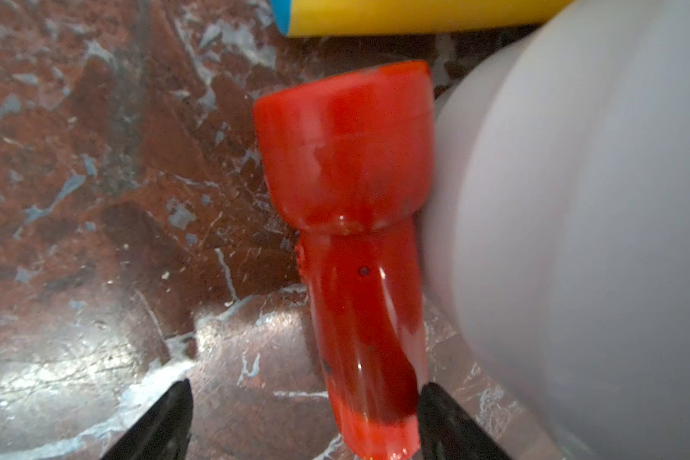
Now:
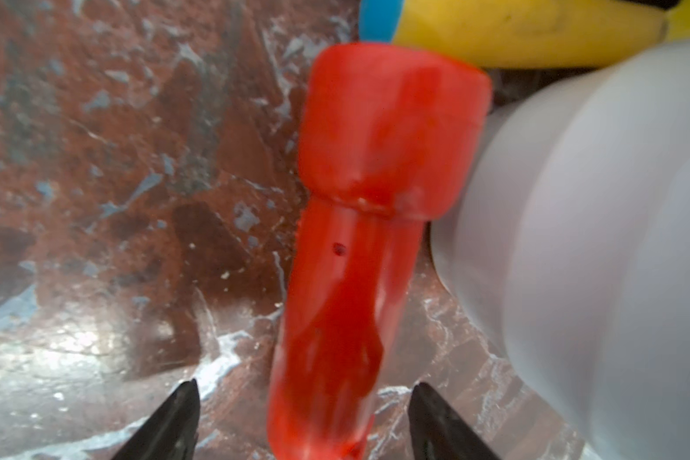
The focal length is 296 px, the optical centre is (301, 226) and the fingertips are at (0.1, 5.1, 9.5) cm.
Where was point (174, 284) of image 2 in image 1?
[112, 287]
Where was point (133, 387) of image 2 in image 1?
[81, 394]
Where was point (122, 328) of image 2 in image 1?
[61, 333]
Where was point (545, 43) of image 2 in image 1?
out of view
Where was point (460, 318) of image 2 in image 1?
[441, 311]
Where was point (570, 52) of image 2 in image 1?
[510, 4]
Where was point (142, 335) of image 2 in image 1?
[84, 340]
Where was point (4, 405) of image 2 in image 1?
out of view
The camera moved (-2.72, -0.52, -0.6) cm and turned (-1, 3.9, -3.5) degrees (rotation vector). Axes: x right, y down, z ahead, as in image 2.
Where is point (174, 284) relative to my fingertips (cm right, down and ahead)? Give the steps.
Match in image 1: (112, 287)
Lens distortion: small
With the camera's turn undone = (112, 287) rotated by (1, -3.9, 3.5) degrees = (80, 272)
Parallax in x = 80 - 174 = -94 px
Pixels from centre = 80 - 301 = -221 px
Depth = (focal length * move right - pixels from centre * move ahead) / parallax = (296 * (-2.72) - (-221) * (-0.6)) / (-94) = (-805.12 - 132.6) / (-94) = -937.72 / (-94) = 10.0 cm
Right of the camera ~ -4.3 cm
Down from the camera ~ 1.8 cm
From the fingertips = (right, down, depth) - fingertips = (-4.3, 1.8, 10.0) - (0.1, 5.1, 9.5) = (-4.4, -3.3, 0.5) cm
Is that point where the fingertips would close? no
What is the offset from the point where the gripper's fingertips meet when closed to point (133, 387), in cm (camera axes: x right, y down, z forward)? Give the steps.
Match in image 1: (81, 394)
Lens distortion: small
With the camera's turn undone = (81, 394) rotated by (1, -3.9, 3.5) degrees = (40, 382)
Parallax in x = 40 - 133 = -93 px
Pixels from centre = 40 - 301 = -261 px
Depth = (focal length * move right - pixels from centre * move ahead) / parallax = (296 * (-2.72) - (-261) * (-0.6)) / (-93) = (-805.12 - 156.6) / (-93) = -961.72 / (-93) = 10.3 cm
Right of the camera ~ -5.8 cm
Down from the camera ~ 5.2 cm
From the fingertips = (right, down, depth) - fingertips = (-5.8, 5.2, 10.3) - (0.1, 5.1, 9.5) = (-5.9, 0.1, 0.8) cm
Is that point where the fingertips would close? no
